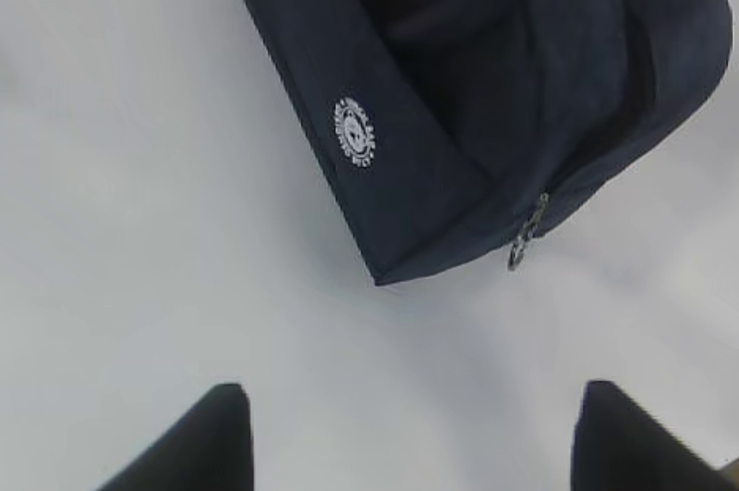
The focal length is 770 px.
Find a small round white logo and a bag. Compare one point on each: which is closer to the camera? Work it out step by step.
Small round white logo: at (353, 126), depth ~ 36.9 cm
Bag: at (486, 46), depth ~ 28.8 cm
Compare the depths: 28.8 < 36.9
Answer: bag
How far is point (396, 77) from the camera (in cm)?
32.4
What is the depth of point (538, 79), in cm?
27.8
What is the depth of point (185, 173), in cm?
40.7
